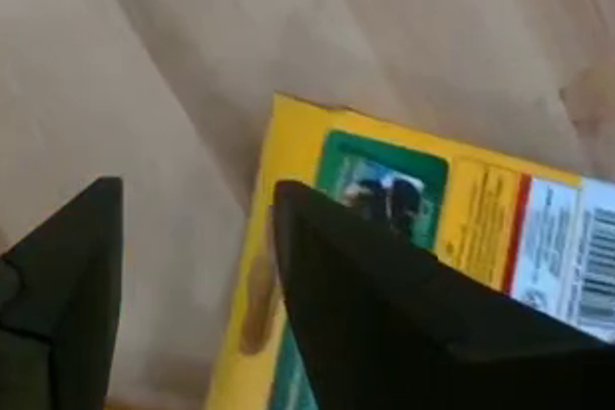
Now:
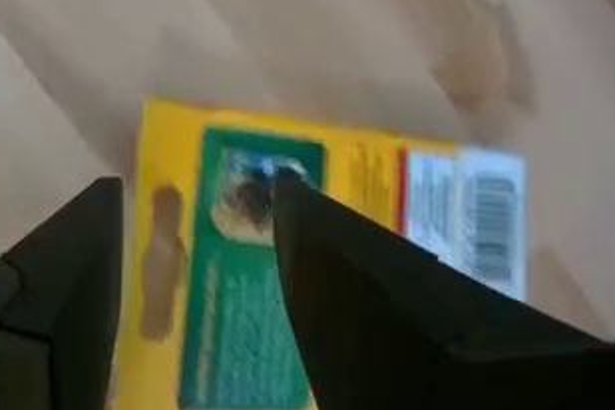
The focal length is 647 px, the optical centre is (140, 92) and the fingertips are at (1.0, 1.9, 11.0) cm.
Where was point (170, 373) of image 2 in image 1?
[263, 388]
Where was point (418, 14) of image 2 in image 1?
[556, 26]
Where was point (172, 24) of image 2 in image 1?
[300, 10]
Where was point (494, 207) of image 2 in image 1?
[609, 244]
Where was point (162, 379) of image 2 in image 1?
[254, 393]
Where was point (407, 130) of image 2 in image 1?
[527, 153]
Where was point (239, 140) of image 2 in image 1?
[361, 148]
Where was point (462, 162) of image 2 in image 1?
[584, 193]
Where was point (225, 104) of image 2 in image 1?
[351, 108]
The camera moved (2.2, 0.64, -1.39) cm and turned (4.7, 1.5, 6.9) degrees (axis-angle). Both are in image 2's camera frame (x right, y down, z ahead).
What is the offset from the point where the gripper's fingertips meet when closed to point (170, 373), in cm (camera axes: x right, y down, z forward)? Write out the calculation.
In image 1: (263, 388)
Lens distortion: small
Without the rotation = (263, 388) rotated by (-4.7, -1.5, -6.9) degrees = (289, 436)
Shift in x = 289 - 170 = 119 px
Pixels from centre = 289 - 140 = 149 px
Depth = (focal length * move right - pixels from centre * move ahead) / shift = (647 * 2.2 - 149 * (-1.39)) / 119 = (1423.4 - (-207.11)) / 119 = 1630.51 / 119 = 13.7 cm
Right of the camera = (x - centre x) * depth / focal length = (170 - 140) * 13.7 / 647 = 0.6 cm
Down from the camera = (y - centre y) * depth / focal length = (373 - 92) * 13.7 / 647 = 6.0 cm
Offset = (right, down, depth) - fingertips = (0.6, 6.0, 13.7) - (1.0, 1.9, 11.0) = (-0.4, 4.1, 2.7) cm
Between the fingers? no
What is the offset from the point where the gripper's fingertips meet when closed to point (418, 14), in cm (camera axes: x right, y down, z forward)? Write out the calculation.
In image 1: (556, 26)
Lens distortion: small
Without the rotation = (556, 26) rotated by (-4.7, -1.5, -6.9) degrees = (522, 33)
Shift in x = 522 - 418 = 104 px
Pixels from centre = 522 - 140 = 382 px
Depth = (focal length * move right - pixels from centre * move ahead) / shift = (647 * 2.2 - 382 * (-1.39)) / 104 = (1423.4 - (-530.98)) / 104 = 1954.38 / 104 = 18.8 cm
Right of the camera = (x - centre x) * depth / focal length = (418 - 140) * 18.8 / 647 = 8.1 cm
Down from the camera = (y - centre y) * depth / focal length = (14 - 92) * 18.8 / 647 = -2.3 cm
Offset = (right, down, depth) - fingertips = (8.1, -2.3, 18.8) - (1.0, 1.9, 11.0) = (7.1, -4.2, 7.8) cm
Between the fingers? no
